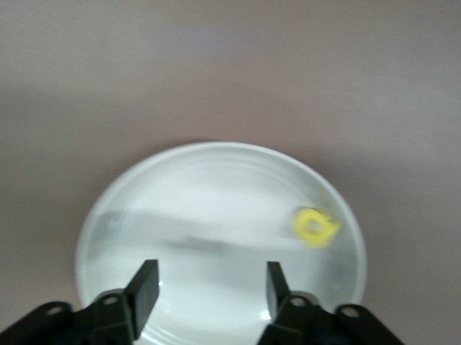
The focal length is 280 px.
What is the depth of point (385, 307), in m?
0.23
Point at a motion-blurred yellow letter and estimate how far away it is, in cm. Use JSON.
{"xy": [316, 226], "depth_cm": 20.2}
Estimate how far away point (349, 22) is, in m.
0.18
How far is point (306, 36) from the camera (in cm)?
18.0
